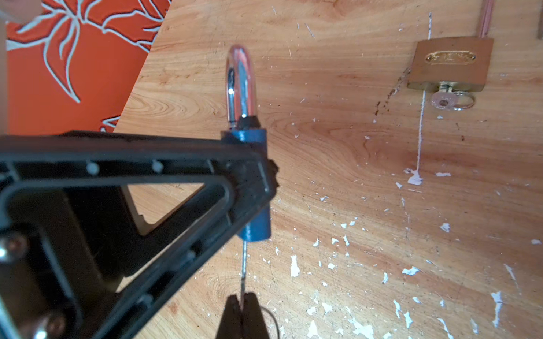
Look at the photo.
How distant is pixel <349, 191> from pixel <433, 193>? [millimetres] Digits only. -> 69
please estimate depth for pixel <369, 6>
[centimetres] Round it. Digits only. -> 32
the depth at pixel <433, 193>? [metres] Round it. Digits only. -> 0.24
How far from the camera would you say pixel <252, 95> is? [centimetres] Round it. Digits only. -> 8
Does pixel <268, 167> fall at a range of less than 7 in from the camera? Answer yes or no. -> yes
